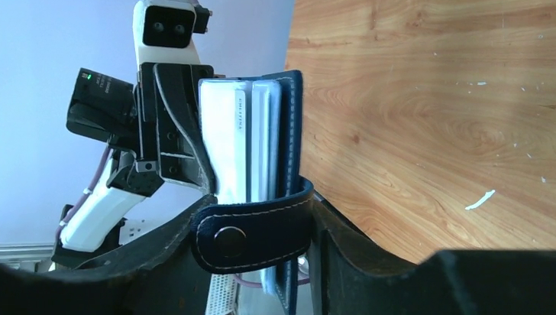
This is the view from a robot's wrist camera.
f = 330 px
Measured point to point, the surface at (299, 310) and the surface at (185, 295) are 57.6 centimeters apart.
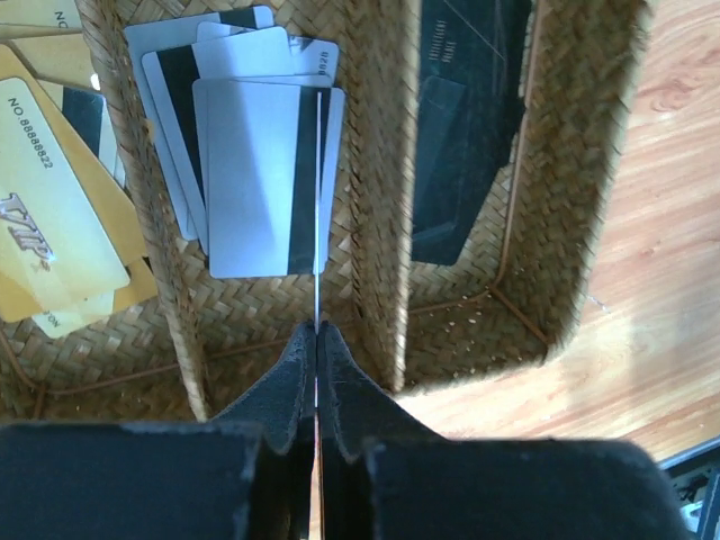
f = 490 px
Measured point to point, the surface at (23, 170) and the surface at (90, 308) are 6.3 centimeters apart.
